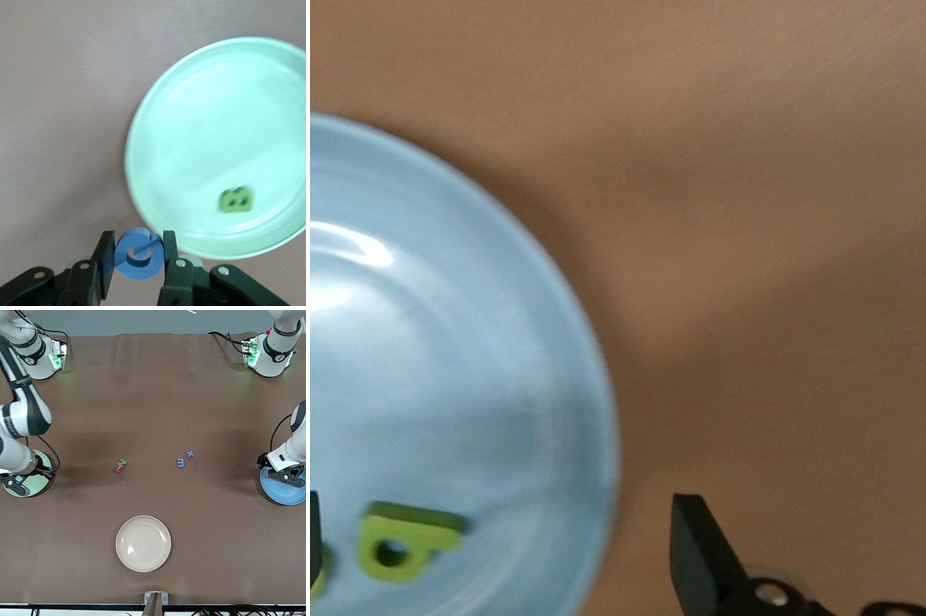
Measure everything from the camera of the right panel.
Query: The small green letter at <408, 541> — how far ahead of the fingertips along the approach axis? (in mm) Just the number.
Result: 25
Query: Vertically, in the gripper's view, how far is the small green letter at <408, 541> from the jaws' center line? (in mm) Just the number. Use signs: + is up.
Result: -17
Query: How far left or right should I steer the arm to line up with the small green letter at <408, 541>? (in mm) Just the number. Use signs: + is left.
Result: +30
